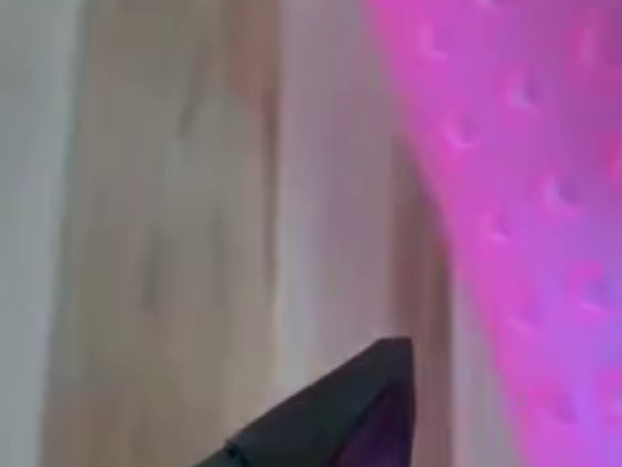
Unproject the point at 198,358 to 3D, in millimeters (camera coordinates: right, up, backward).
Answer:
(-23, -27, -197)

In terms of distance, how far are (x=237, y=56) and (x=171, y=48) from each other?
0.049 ft

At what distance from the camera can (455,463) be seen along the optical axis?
206 mm

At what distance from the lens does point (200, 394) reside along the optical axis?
0.20 metres

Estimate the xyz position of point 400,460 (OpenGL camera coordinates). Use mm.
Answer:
(10, -26, -96)

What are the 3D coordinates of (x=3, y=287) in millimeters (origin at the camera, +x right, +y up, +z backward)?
(-60, -11, -191)

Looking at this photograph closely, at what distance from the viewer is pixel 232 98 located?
0.21 meters

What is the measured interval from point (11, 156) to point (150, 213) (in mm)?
29

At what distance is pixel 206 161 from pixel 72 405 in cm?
6.0

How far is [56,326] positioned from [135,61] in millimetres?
62

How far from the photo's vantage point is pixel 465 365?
0.21 m

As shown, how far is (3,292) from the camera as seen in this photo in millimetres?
190

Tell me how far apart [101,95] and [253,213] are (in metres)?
0.04

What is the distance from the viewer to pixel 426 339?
21.1 centimetres

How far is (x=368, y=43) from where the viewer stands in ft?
0.74

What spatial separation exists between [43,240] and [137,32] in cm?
5.2

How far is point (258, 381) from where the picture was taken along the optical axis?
0.20 m

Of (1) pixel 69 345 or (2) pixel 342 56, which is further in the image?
(2) pixel 342 56

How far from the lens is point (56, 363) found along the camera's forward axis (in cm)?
19.0
